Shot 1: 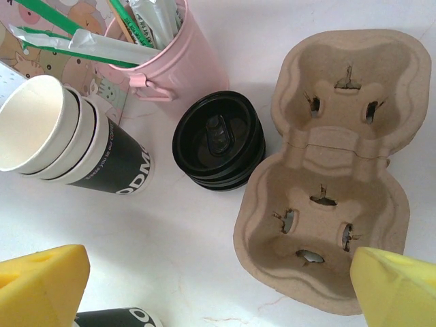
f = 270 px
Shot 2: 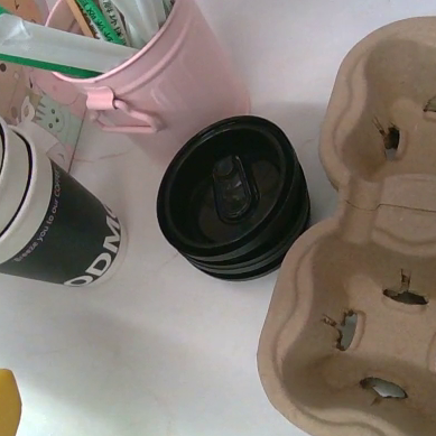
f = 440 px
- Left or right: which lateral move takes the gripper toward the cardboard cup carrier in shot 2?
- right
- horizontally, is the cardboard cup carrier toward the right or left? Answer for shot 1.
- right
